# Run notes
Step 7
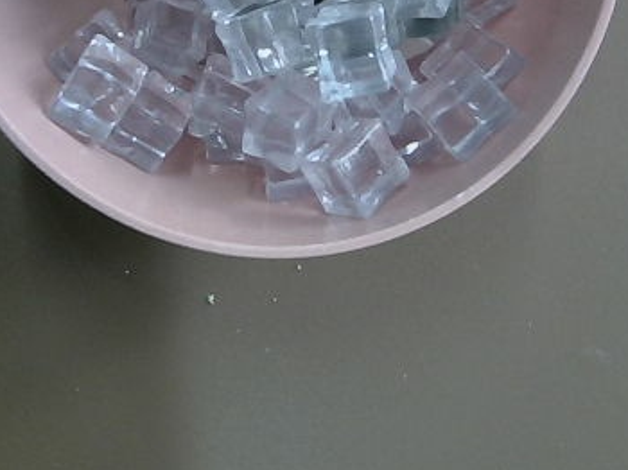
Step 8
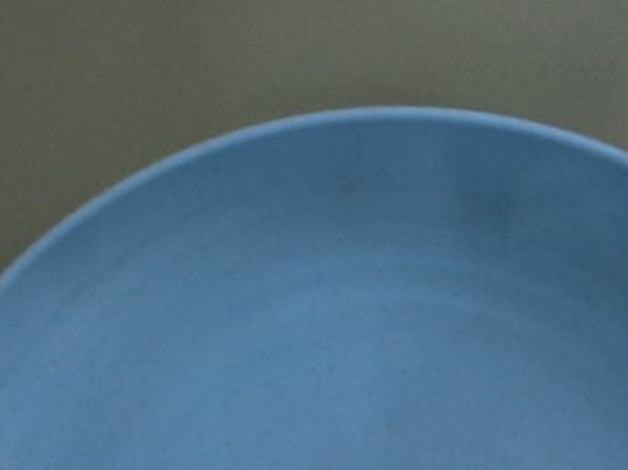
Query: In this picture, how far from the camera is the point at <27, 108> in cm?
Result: Around 20.9 cm
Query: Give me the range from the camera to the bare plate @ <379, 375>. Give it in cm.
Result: Around 19.4 cm
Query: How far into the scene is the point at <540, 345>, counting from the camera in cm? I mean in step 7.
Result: Around 34.6 cm
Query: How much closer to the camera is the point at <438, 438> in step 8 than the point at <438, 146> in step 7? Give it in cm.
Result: 7.1 cm
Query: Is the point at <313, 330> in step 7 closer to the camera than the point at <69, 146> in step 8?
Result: No
